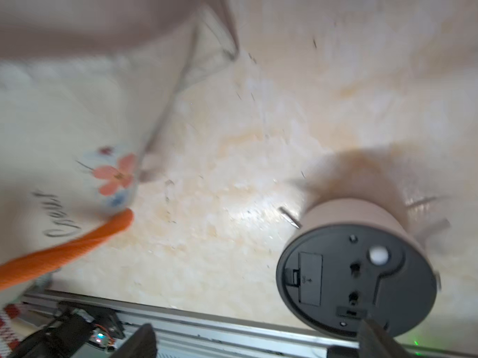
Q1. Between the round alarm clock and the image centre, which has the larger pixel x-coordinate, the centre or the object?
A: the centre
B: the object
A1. B

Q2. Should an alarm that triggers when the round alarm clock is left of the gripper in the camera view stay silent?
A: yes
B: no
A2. A

